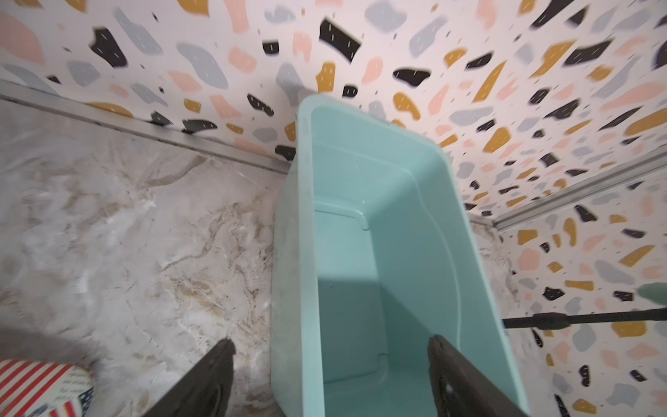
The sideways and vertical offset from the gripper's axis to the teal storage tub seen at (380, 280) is 8.8 centimeters right and 18.5 centimeters down.
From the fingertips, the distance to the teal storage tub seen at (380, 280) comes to 32.4 centimeters.
